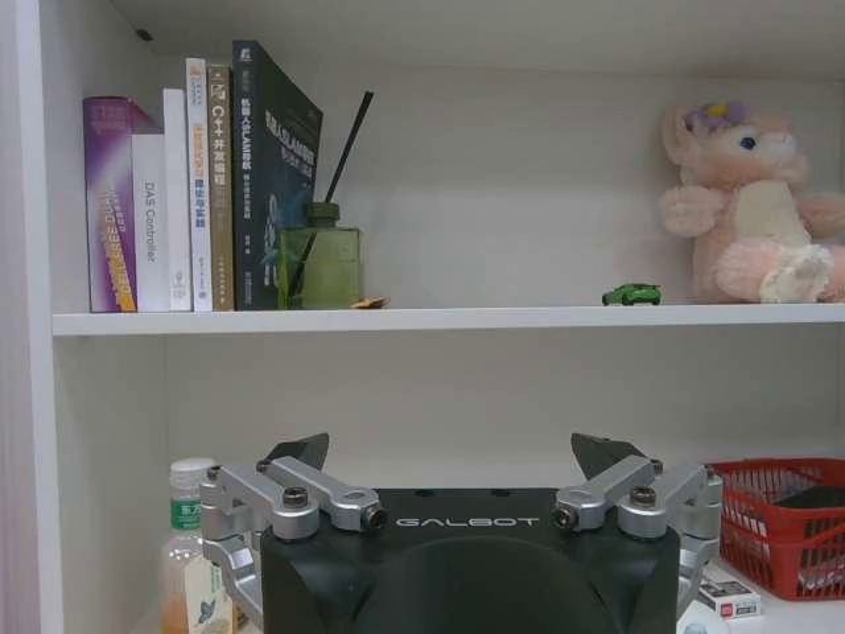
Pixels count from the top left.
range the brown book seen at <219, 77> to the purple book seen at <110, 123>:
0.11 m
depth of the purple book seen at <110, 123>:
0.48 m
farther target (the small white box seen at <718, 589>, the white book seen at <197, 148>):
the small white box
